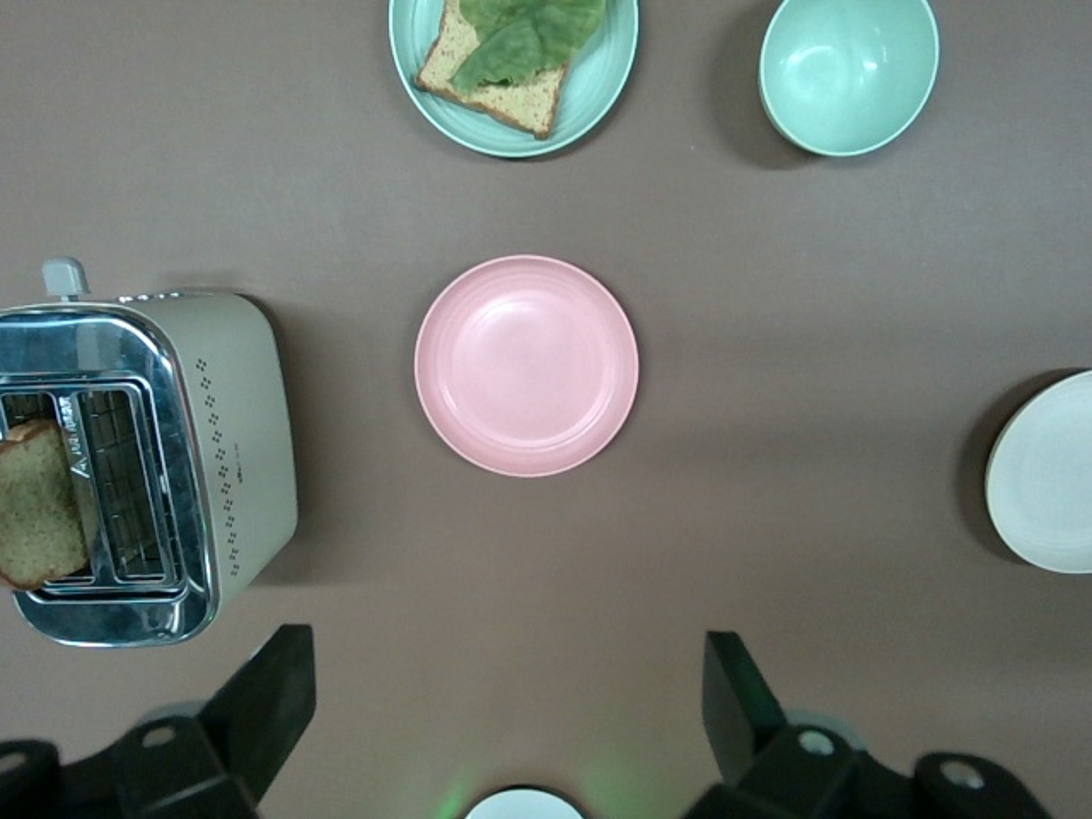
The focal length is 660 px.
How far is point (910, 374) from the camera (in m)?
0.604
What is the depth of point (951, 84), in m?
0.548
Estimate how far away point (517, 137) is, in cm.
55.3
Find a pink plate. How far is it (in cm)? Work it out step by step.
Location: (524, 365)
Edges: (415, 366), (637, 366)
Span in the image = 637 − 415 = 222 px
Real span ≈ 19.9 cm
Distance from the camera = focal length × real span ÷ span in the image = 660 × 19.9 ÷ 222 = 59.2 cm
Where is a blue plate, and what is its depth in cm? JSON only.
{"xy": [598, 77], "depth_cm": 54.0}
